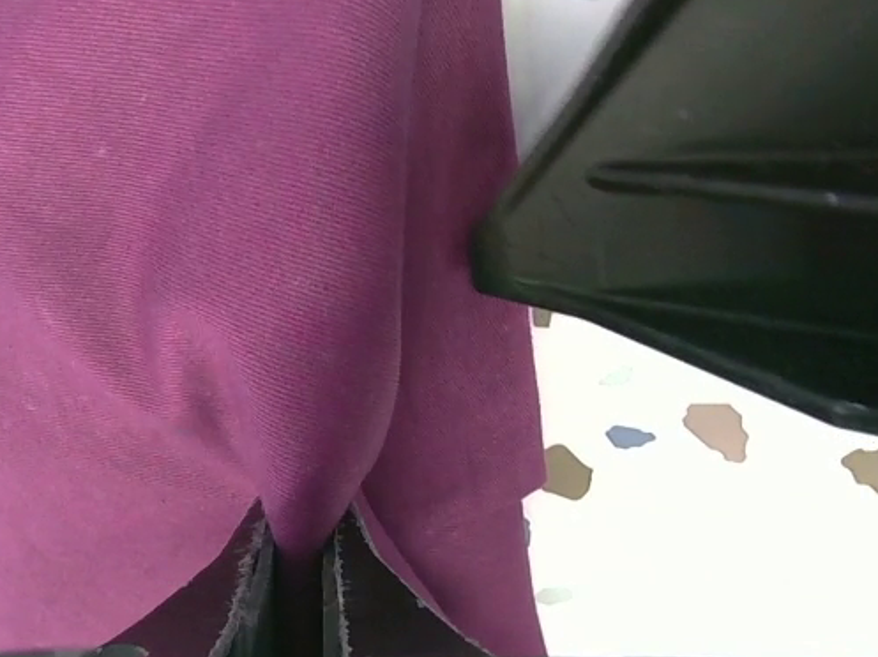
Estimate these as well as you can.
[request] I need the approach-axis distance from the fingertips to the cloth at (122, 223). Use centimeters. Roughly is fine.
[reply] 3 centimeters in the pointing direction.
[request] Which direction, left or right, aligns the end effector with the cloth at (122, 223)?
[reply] Left, no doubt.
